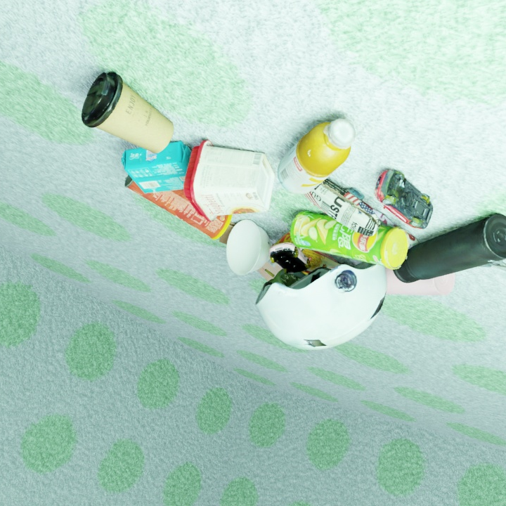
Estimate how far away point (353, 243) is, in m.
1.100
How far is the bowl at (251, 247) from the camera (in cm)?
138.1
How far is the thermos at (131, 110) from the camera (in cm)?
101.7
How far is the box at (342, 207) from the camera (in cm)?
105.0
